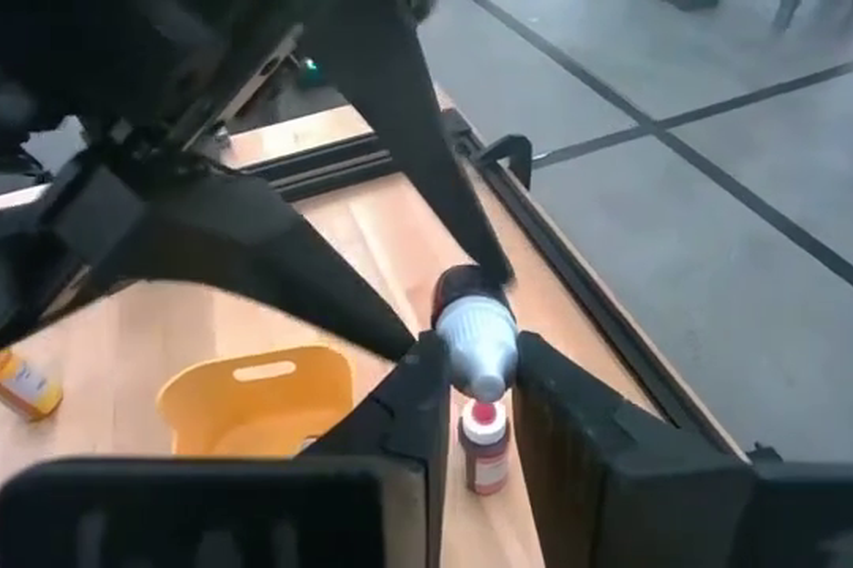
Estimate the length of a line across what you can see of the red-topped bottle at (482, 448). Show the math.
Physical size ≈ 2.6 cm
Edges: (465, 448), (506, 448)
Apparent size = 506 − 465 = 41 px
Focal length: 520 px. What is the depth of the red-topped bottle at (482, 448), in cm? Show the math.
Distance from the camera = focal length × physical size ÷ apparent size = 520 × 2.6 ÷ 41 = 33.0 cm
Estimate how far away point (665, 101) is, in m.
2.276
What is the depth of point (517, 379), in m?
0.104
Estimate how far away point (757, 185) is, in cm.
183.6
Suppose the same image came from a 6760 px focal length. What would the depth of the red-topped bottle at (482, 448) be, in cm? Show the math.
Distance from the camera = focal length × physical size ÷ apparent size = 6760 × 2.6 ÷ 41 = 428.7 cm
